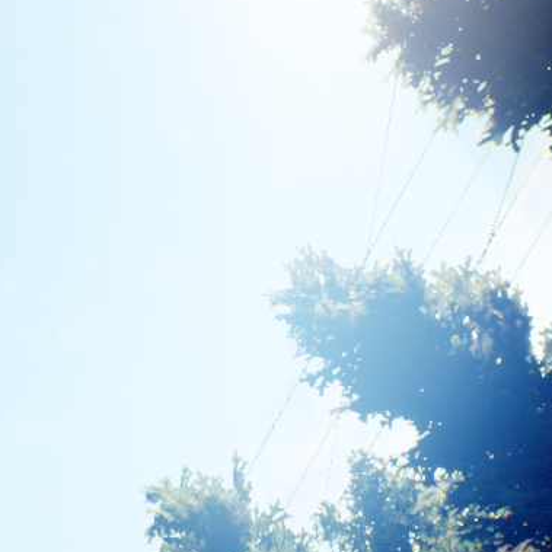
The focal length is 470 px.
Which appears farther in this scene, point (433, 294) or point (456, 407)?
point (433, 294)

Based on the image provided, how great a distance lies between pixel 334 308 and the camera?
24.3ft

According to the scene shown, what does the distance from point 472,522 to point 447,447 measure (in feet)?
6.64

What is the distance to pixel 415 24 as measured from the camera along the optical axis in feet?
29.7

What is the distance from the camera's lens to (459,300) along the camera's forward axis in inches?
258

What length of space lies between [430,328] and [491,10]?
5.02 metres

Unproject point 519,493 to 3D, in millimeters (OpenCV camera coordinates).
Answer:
(2917, 2622, 5442)

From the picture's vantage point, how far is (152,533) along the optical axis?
982 centimetres

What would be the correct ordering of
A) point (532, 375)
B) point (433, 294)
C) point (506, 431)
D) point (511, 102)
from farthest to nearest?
point (511, 102), point (433, 294), point (532, 375), point (506, 431)

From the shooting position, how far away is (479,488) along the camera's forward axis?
6558 millimetres

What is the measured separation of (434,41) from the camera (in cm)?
909

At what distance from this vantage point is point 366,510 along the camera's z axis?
252 feet

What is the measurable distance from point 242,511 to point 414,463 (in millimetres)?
3854

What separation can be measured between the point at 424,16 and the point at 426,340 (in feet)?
21.2

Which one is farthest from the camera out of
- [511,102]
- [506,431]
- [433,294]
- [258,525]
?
[258,525]

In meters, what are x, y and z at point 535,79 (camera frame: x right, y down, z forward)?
(4.37, -3.26, 8.11)

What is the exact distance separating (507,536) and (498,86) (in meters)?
7.07

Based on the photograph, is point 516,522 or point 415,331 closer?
point 516,522

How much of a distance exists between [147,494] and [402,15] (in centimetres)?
1152

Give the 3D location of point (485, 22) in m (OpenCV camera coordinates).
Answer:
(3.35, -3.99, 7.73)

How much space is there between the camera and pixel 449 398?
6.59 m

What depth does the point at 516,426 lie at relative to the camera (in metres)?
6.17
